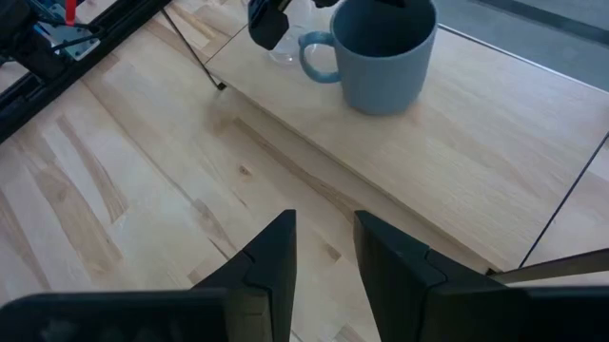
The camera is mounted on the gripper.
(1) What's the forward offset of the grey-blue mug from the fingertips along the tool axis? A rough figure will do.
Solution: 220 mm along the approach axis.
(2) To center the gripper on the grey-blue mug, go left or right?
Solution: That's right.
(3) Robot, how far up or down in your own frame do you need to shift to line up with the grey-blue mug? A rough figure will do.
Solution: The grey-blue mug is 73 mm up.
